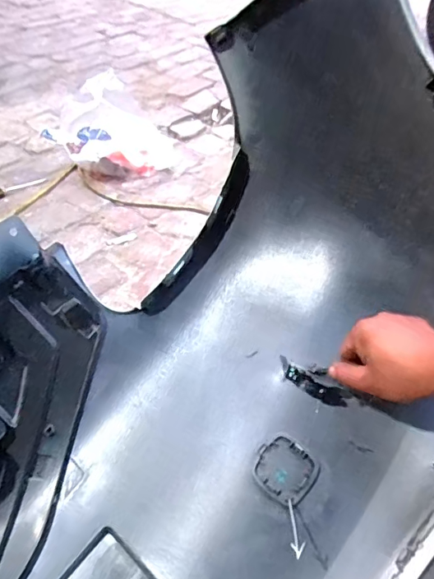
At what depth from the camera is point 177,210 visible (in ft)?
3.932

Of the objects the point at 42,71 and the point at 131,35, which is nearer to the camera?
the point at 42,71

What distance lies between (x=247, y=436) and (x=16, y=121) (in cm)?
133.4

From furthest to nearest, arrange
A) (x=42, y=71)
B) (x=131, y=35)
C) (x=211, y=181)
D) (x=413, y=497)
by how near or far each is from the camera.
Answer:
(x=131, y=35), (x=42, y=71), (x=211, y=181), (x=413, y=497)

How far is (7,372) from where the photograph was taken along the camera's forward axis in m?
0.588

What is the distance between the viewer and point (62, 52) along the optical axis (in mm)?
1846

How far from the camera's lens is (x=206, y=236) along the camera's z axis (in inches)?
25.14

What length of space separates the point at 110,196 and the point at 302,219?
734 millimetres

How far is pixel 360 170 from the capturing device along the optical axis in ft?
1.862

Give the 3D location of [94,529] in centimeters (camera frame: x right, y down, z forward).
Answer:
(-14.3, 28.0, 54.2)

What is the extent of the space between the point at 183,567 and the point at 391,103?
1.811ft

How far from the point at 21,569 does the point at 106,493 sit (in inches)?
4.70

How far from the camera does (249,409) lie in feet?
1.812

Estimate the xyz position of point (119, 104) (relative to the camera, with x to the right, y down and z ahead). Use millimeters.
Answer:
(-263, -501, 1252)

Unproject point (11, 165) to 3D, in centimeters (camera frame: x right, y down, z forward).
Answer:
(-56.9, -34.2, 127.8)

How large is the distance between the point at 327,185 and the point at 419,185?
111mm

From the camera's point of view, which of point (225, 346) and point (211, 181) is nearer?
point (225, 346)

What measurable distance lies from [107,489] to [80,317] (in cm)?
21.9

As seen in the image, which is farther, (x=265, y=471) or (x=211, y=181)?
(x=211, y=181)

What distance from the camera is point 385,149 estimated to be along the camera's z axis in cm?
54.2

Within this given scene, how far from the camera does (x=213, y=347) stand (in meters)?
0.609

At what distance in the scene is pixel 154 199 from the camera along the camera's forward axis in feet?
4.026

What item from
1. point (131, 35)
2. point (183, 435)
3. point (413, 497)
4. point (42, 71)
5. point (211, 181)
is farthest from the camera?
point (131, 35)
